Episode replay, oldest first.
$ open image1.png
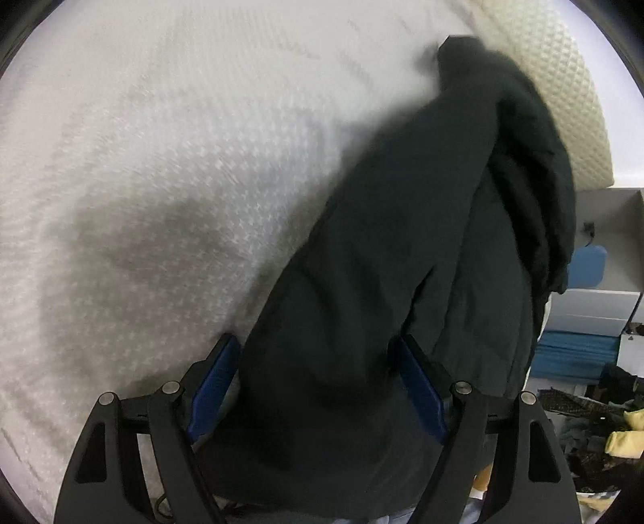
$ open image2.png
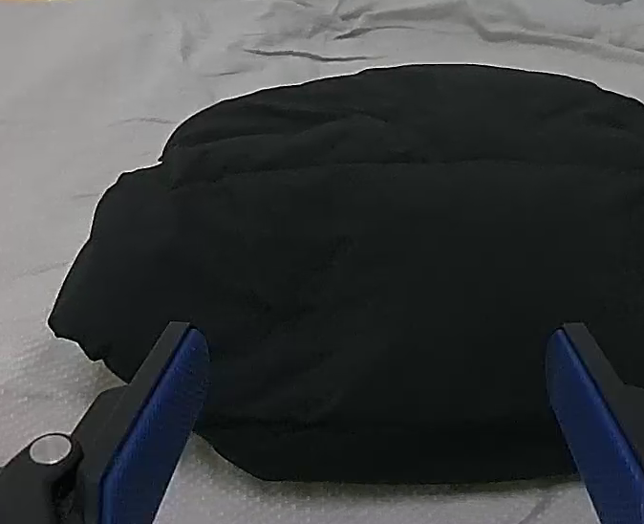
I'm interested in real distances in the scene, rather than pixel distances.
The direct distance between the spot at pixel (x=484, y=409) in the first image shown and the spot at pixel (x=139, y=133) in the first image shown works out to 0.20 meters.
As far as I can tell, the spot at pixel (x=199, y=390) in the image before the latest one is 0.08 meters from the camera.
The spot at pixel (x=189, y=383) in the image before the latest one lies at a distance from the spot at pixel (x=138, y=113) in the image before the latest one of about 0.14 meters.
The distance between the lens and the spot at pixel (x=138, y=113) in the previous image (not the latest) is 0.09 meters.
